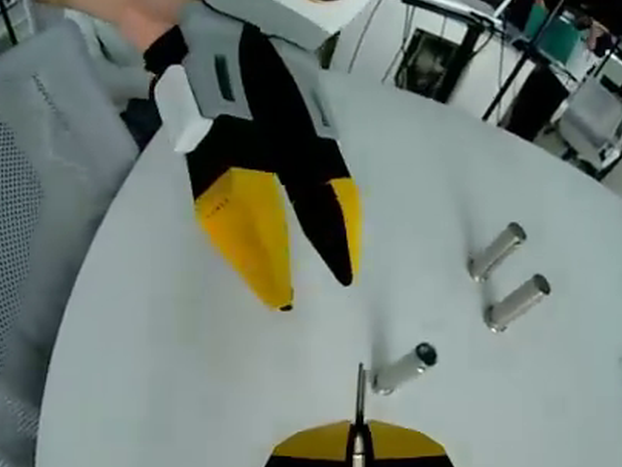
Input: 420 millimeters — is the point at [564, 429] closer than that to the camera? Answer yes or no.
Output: yes
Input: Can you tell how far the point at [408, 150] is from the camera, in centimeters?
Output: Depth: 38 centimeters.
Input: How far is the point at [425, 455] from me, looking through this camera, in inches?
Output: About 3 inches from the camera.
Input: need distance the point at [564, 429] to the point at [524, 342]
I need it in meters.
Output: Around 0.10 meters, point to point.
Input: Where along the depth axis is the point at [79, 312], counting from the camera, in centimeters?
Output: Estimated at 18 centimeters.
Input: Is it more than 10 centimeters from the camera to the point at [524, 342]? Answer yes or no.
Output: yes
